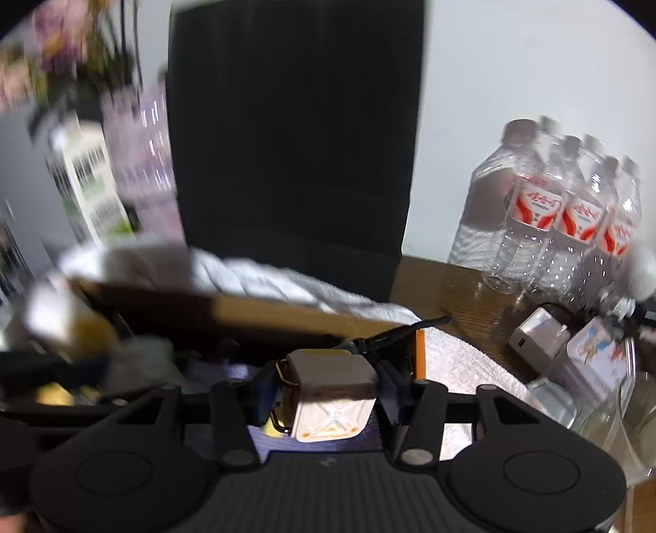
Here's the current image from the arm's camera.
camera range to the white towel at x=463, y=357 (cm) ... 21.6
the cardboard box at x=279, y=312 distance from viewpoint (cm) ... 19.2
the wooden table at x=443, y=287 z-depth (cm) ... 35.6
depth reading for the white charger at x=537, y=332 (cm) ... 26.1
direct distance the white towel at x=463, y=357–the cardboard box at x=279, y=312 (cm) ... 14.2
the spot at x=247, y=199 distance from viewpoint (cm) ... 28.9
